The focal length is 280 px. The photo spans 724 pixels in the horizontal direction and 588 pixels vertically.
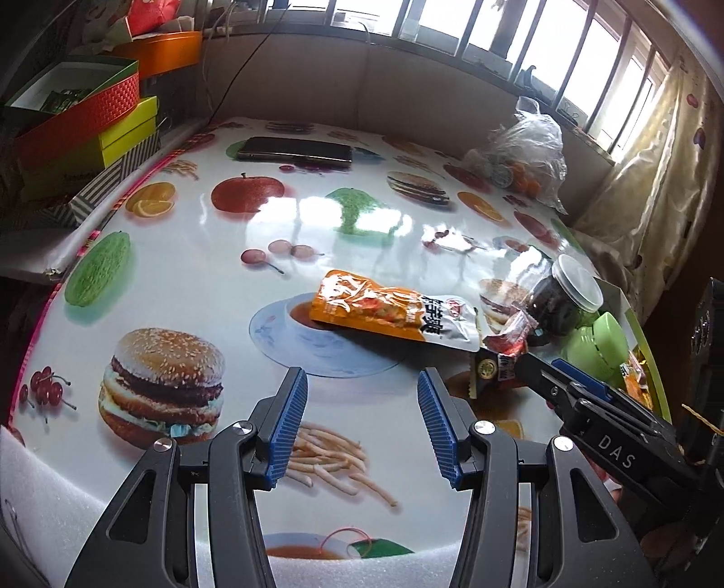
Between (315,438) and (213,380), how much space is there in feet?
0.234

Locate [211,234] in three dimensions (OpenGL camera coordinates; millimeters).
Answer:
(-134, 63, -221)

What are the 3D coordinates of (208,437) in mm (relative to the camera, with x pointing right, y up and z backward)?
(-86, -76, -128)

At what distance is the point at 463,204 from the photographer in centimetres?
36.6

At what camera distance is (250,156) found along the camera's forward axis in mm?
323

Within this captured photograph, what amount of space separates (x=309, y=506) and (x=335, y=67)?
0.645m

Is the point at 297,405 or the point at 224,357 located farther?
the point at 224,357

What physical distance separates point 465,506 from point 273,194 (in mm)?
328

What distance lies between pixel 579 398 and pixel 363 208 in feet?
0.879

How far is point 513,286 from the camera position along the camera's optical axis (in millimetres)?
273

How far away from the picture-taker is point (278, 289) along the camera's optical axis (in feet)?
0.662

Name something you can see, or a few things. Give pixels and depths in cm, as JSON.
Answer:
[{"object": "desk", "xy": [190, 289], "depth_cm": 18.2}, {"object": "orange-and-silver pouch", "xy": [393, 316], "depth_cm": 19.2}]

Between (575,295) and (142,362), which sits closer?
(142,362)

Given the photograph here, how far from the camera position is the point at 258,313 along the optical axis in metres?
0.185

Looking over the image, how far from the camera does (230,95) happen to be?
1.320 ft

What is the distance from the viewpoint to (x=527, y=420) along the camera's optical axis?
17.7cm

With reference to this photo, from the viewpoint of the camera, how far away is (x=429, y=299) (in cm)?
20.4

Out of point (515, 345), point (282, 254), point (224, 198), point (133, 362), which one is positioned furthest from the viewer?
point (224, 198)
